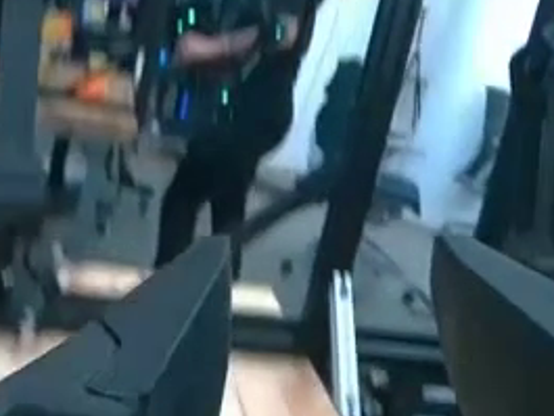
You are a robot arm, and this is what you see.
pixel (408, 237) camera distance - 4.72 meters.
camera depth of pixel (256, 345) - 0.79 meters.
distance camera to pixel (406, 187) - 3.86 meters.
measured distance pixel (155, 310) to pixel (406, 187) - 3.86 meters.
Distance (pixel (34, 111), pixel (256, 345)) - 0.36 meters.
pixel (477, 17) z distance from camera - 4.35 meters.
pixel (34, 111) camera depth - 0.67 meters.
